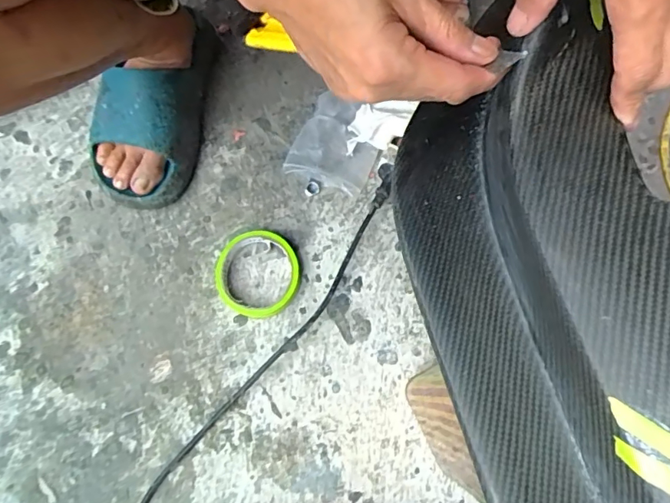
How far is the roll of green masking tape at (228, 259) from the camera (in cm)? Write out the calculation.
Endpoints: (259, 229), (258, 319)
Real size: about 9.8 cm
Size in the image = sqrt((259 - 258)^2 + (319 - 229)^2) = 90 px
Focal length: about 490 px
Depth = focal length * real size / size in the image = 490 * 9.8 / 90 = 53.4 cm
